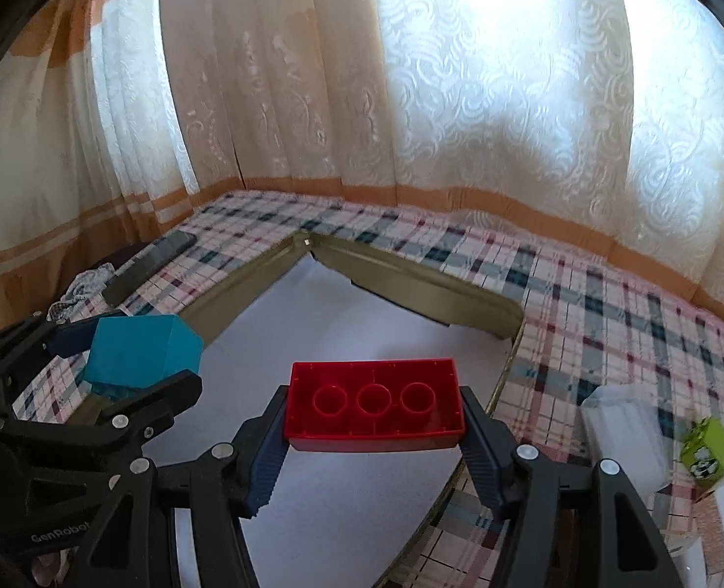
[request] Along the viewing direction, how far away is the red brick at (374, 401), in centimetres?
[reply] 10.3 centimetres
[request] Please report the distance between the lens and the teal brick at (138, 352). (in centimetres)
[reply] 11.3 centimetres
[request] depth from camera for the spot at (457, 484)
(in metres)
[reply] 0.134 metres
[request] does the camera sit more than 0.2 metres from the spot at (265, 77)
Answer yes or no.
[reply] yes
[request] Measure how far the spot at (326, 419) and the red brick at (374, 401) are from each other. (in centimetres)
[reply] 1.8 centimetres
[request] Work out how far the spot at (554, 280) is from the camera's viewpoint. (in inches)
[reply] 10.1 inches
